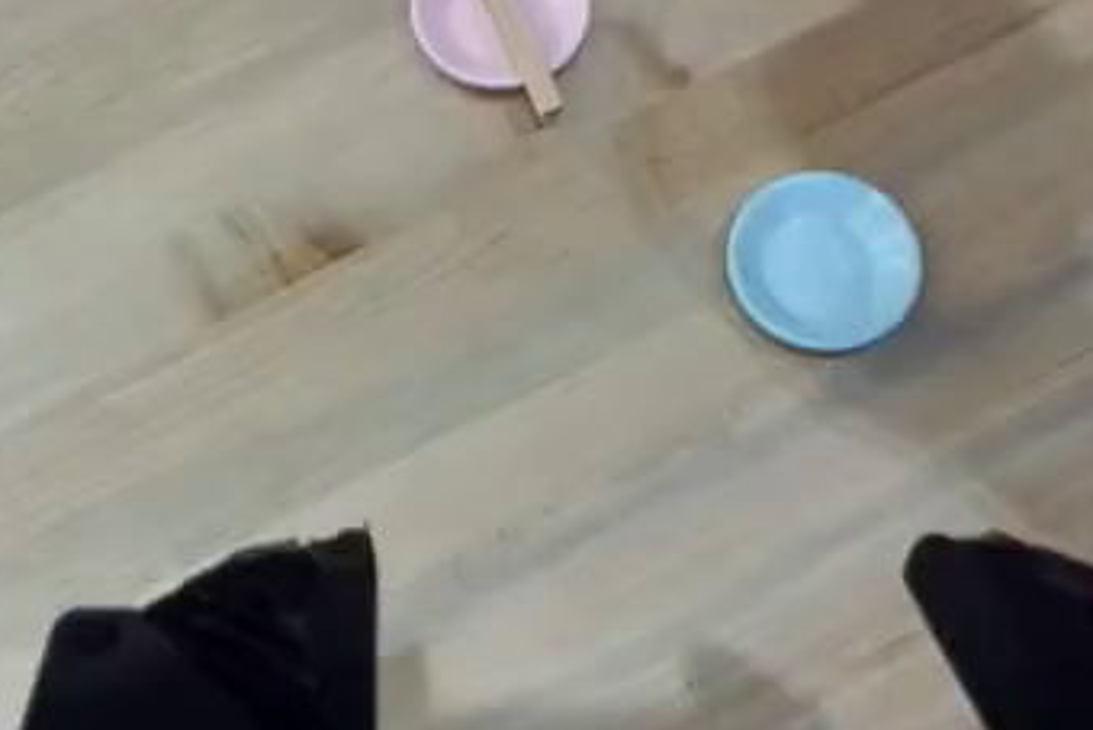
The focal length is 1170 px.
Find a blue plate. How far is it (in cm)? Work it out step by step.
Location: (821, 249)
Opposite edges: (728, 262), (921, 262)
Span in the image = 921 - 728 = 193 px
Actual span ≈ 7.9 cm
Distance = focal length * actual span / span in the image = 1170 * 7.9 / 193 = 47.9 cm
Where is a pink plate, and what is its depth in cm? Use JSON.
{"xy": [448, 14], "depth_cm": 52.7}
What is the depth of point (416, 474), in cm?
48.5
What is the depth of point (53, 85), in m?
0.533
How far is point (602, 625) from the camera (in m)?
0.468
